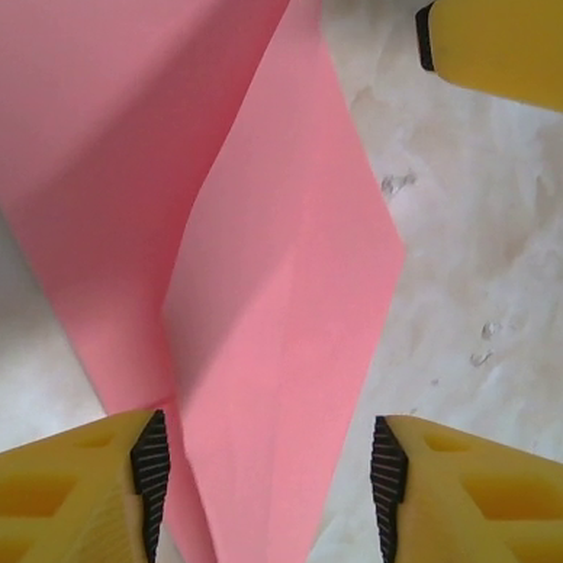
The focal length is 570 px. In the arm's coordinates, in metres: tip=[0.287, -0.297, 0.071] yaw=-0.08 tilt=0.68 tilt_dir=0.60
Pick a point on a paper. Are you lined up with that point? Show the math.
Paper: pixel (141, 89)
Where the gripper would land if it went straight down: (148, 361)
Offset right in the picture ≈ -0.001 m
Offset up in the picture ≈ 0.066 m
Picture right, in the arm's axes = (cos(yaw), sin(yaw)) = (cos(-0.08), sin(-0.08)) = (0.997, -0.080)
Picture up, in the arm's axes = (-sin(yaw), cos(yaw)) = (0.080, 0.997)
Move = offset right × picture right + offset up × picture up = -0.001 × (0.997, -0.080) + 0.066 × (0.080, 0.997) = (0.004, 0.066) m
Goal = tip + move = (0.287, -0.297) + (0.004, 0.066) = (0.291, -0.231) m
Length of the move = √(0.004² + 0.066²) = 0.066 m
Lined up (within 0.02 m)? 0.066 ≥ 0.02, so no
